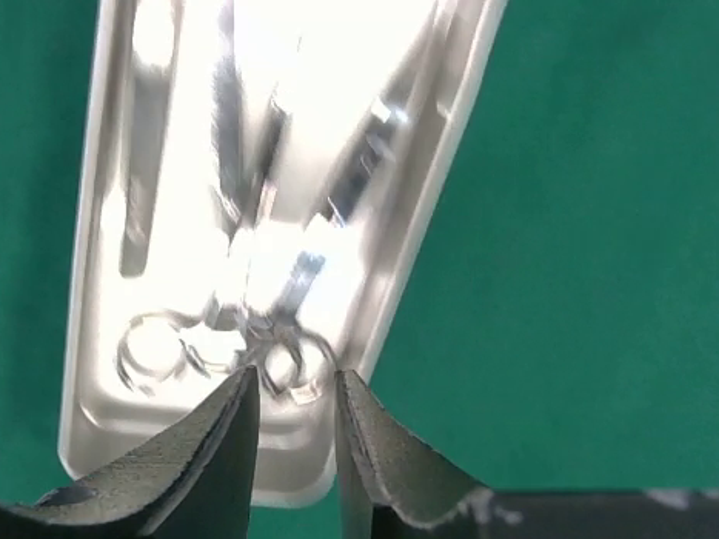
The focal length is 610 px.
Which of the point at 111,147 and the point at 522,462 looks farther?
the point at 522,462

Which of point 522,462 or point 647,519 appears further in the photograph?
point 522,462

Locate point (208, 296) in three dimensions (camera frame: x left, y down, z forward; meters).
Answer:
(0.049, 0.009, 0.196)

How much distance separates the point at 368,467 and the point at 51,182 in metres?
0.133

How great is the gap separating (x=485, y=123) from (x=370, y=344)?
0.083 m

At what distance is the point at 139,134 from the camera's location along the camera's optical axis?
169 millimetres

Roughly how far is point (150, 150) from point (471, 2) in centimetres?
10.0

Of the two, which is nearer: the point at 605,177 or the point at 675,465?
the point at 605,177

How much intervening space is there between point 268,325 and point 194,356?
0.091ft

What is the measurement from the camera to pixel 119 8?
15.5 centimetres

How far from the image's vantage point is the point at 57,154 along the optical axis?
166mm

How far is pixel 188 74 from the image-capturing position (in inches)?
6.55

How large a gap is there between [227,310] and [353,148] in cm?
6.6

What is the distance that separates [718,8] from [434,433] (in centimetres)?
17.1

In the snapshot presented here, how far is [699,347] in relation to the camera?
0.254 metres

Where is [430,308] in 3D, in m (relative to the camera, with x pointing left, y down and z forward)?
(-0.025, 0.014, 0.217)

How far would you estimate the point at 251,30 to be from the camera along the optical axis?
166mm

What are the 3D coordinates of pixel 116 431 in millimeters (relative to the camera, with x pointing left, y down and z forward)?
(85, 57, 203)

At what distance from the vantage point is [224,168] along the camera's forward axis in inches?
7.07

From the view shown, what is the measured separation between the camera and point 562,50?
0.187 meters

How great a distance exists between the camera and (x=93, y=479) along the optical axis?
78mm

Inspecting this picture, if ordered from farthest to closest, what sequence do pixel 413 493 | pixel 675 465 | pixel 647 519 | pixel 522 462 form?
pixel 675 465 → pixel 522 462 → pixel 413 493 → pixel 647 519

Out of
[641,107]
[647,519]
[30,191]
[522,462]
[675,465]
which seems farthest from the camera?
[675,465]
